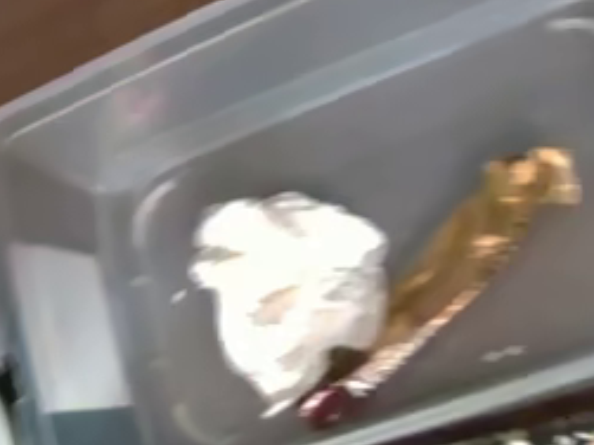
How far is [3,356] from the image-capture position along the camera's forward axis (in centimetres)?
33.5

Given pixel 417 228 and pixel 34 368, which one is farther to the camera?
pixel 417 228

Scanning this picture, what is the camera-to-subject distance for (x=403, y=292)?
1.167ft

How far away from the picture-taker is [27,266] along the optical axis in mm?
362

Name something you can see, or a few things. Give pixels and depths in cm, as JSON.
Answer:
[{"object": "white tissue", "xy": [289, 285], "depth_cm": 34.8}]

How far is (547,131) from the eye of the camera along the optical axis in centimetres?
36.7

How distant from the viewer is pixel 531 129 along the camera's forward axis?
14.56 inches

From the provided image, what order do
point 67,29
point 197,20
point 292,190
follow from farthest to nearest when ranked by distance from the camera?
point 67,29 → point 292,190 → point 197,20

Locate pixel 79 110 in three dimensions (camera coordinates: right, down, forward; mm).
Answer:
(-97, -50, 362)

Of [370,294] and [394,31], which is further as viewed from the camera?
[394,31]

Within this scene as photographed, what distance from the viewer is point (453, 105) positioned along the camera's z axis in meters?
0.386

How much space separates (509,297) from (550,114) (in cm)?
9.1

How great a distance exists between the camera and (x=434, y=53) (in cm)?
39.3

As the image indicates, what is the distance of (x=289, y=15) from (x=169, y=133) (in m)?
0.109

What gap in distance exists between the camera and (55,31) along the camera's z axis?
1.626ft

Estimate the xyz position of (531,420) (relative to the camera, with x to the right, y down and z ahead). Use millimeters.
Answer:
(109, 92, 343)

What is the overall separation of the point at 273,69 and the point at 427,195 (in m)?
0.098

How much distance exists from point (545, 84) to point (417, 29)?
0.225ft
